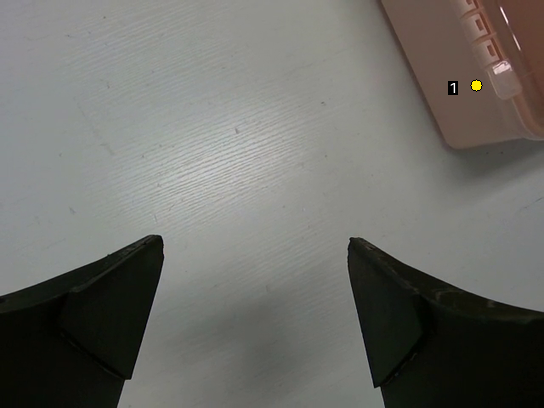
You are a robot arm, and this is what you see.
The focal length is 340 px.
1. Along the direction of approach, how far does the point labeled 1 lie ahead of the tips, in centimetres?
16.0
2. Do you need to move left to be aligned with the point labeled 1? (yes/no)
No
